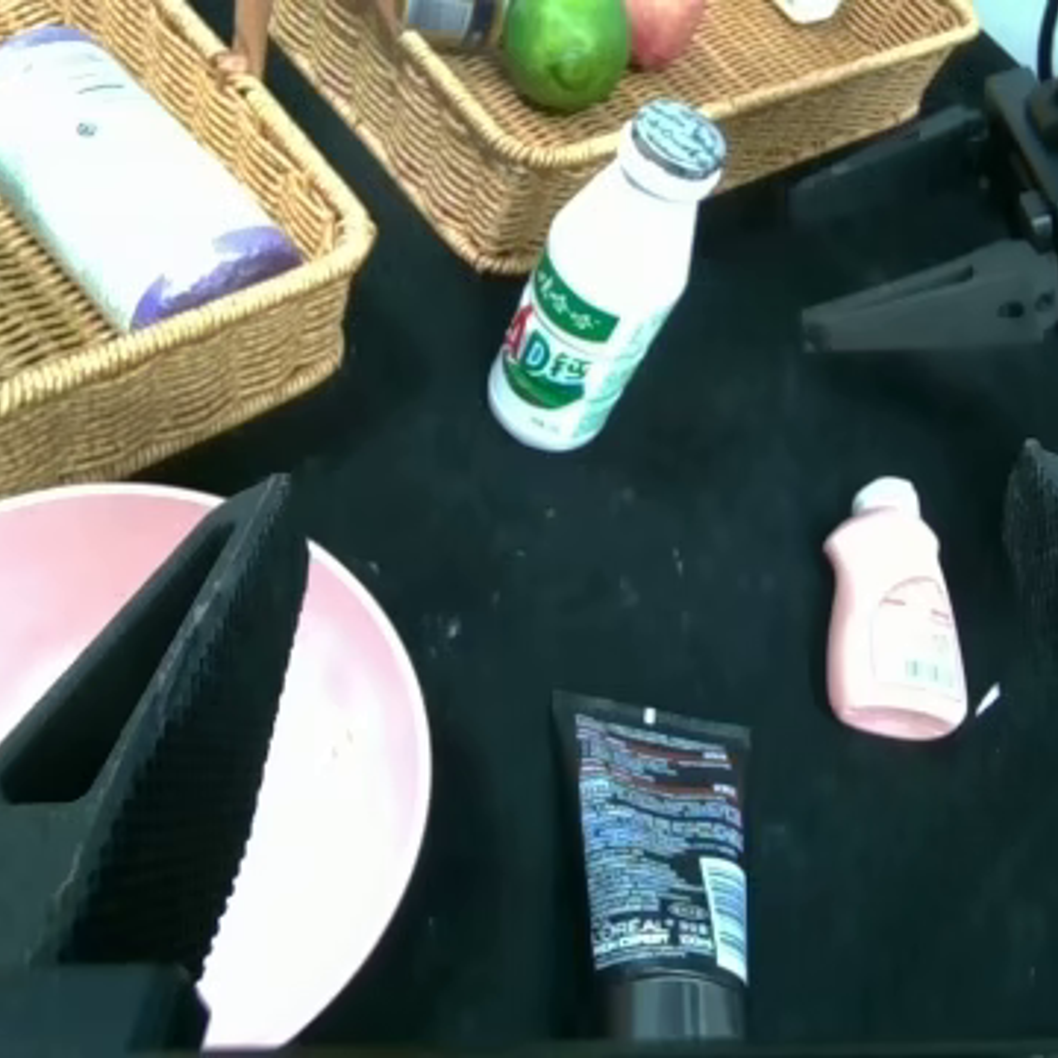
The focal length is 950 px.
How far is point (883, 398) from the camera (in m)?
0.475
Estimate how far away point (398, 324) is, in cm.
39.6
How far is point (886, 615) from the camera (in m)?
0.371
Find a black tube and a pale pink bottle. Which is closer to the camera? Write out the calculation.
Black tube: at (653, 853), depth ≈ 29.1 cm
Pale pink bottle: at (891, 615), depth ≈ 37.1 cm
Compare the depths: 29.1 < 37.1
Answer: black tube
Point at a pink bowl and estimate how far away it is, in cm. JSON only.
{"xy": [348, 768], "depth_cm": 27.2}
